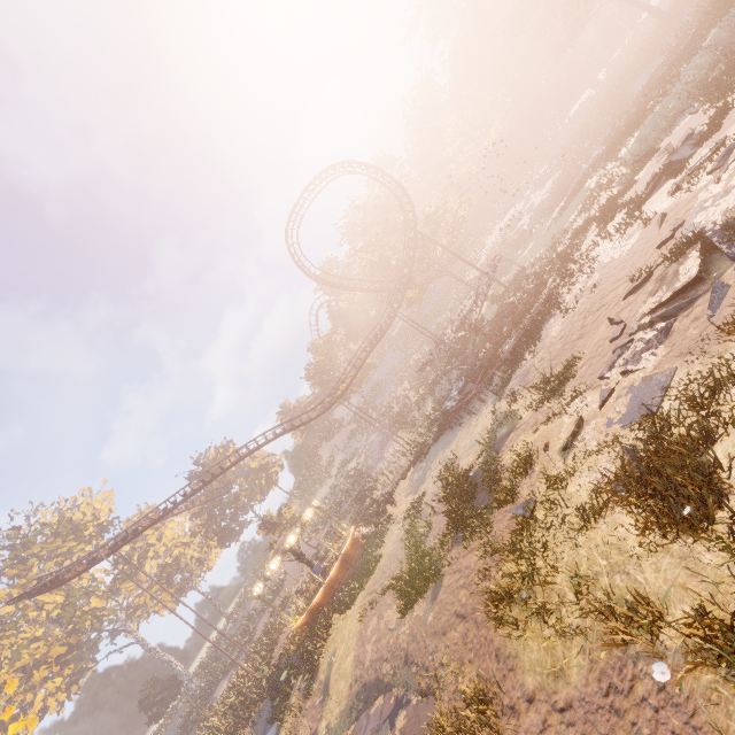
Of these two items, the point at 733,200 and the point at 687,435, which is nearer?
the point at 687,435

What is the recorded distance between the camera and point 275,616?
128ft

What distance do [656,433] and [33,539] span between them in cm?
6394

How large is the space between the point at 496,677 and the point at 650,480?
502 centimetres

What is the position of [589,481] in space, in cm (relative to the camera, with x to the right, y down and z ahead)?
(497, 255, 821)

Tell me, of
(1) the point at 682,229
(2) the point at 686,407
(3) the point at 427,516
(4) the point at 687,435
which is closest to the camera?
(4) the point at 687,435

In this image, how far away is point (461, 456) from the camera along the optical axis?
18812 millimetres

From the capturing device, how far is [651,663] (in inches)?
186

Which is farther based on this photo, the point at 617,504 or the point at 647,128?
the point at 647,128

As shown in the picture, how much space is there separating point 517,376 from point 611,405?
8454 mm

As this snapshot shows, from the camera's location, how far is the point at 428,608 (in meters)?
11.6

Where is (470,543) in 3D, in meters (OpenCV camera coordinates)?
(3.30, 5.66, 11.80)

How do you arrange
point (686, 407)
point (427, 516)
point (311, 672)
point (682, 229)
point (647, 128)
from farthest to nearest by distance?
point (647, 128) → point (311, 672) → point (427, 516) → point (682, 229) → point (686, 407)

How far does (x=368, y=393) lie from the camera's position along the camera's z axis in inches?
2916

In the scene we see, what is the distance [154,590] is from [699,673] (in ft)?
212

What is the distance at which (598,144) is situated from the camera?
43.7 m

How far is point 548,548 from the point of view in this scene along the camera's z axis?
754 cm

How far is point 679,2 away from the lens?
4438 cm

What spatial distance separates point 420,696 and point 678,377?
34.1 ft

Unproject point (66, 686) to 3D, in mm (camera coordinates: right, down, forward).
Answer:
(-36863, 38969, 44938)

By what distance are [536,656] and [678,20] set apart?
69015 millimetres

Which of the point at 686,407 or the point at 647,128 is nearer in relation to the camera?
the point at 686,407

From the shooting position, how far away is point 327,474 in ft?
210
